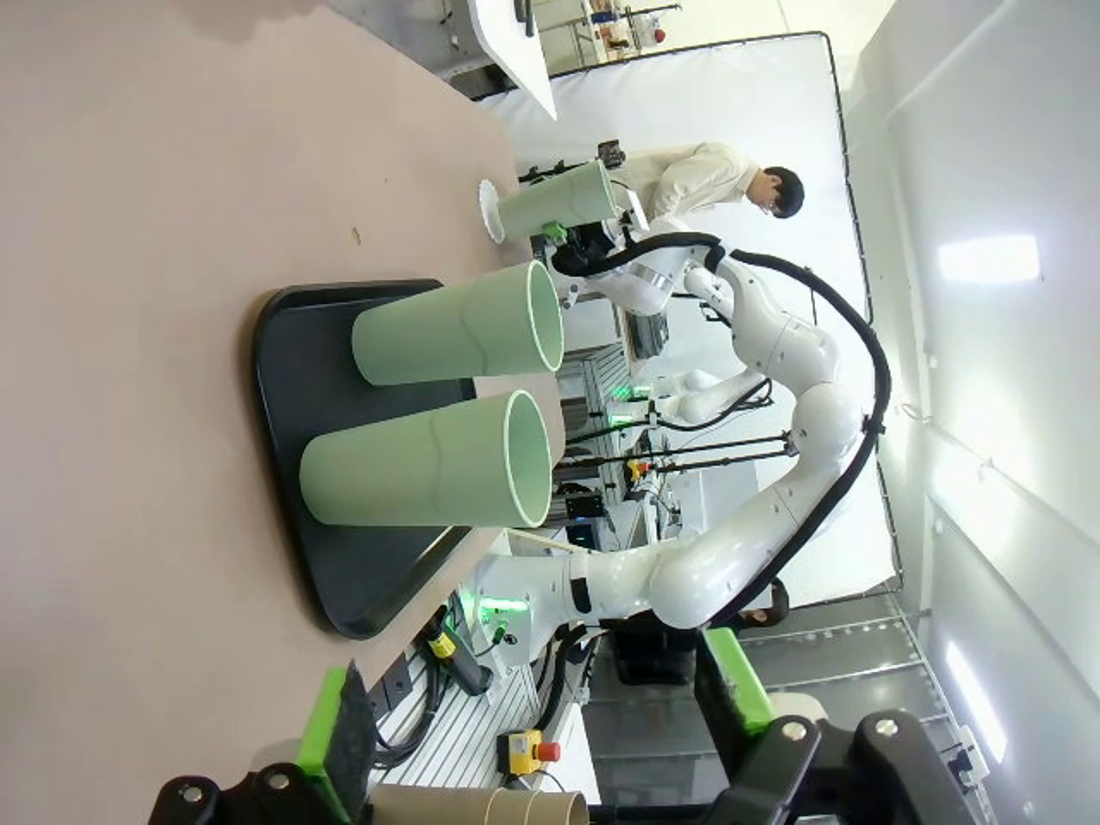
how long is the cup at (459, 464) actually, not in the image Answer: 16.8 centimetres
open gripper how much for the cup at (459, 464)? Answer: 7.0 centimetres
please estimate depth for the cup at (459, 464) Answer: 35.3 centimetres
